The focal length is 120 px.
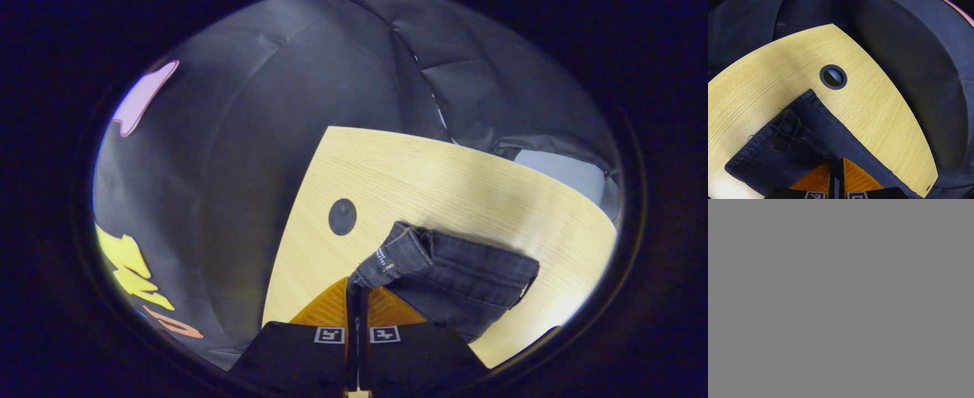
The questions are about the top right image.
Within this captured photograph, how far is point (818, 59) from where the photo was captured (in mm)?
222

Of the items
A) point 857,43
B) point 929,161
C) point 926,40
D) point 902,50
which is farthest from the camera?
point 929,161

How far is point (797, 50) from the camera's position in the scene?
206mm

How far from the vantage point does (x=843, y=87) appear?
0.750ft

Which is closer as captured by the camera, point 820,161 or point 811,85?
point 820,161

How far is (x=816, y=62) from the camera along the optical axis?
0.712ft

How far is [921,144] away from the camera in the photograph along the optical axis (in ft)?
1.083

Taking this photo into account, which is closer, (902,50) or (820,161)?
(820,161)

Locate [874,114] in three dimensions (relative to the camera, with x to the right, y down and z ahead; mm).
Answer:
(72, 35, 247)

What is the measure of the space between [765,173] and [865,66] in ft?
1.033

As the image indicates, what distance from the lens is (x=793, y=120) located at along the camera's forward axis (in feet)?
0.505

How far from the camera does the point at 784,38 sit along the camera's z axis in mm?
201

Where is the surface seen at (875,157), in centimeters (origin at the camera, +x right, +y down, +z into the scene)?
(7.1, 13.1, 20.5)

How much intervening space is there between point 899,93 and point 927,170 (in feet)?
1.448

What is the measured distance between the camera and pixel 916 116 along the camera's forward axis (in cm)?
36.0

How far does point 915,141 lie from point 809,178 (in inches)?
14.23

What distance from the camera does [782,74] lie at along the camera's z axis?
177 millimetres

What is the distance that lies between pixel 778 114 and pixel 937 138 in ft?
1.793

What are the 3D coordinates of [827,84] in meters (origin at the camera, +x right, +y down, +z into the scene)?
(-0.024, -0.030, 0.212)

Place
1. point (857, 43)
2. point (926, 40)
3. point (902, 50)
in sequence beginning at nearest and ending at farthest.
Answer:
point (926, 40) → point (902, 50) → point (857, 43)

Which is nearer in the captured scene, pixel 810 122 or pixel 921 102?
pixel 810 122

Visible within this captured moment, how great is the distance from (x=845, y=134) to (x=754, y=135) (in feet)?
0.466

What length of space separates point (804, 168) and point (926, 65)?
34.5 centimetres
